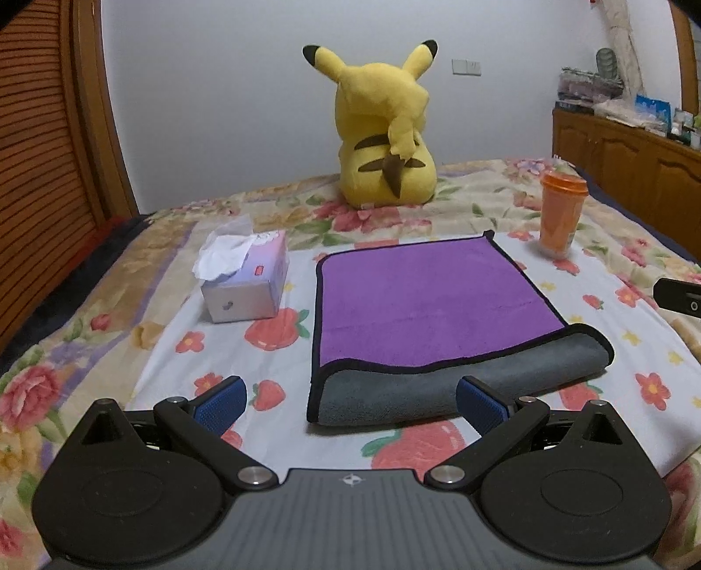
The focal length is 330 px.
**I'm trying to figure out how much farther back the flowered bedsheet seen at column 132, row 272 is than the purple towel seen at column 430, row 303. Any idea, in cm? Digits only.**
15.5

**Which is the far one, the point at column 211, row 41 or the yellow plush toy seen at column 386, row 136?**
point at column 211, row 41

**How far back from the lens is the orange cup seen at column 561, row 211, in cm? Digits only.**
40.9

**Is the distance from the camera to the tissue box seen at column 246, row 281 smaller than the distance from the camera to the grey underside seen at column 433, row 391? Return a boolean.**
false

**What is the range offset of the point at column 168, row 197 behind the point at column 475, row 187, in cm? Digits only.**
77.4

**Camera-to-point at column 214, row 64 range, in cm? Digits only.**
120.3

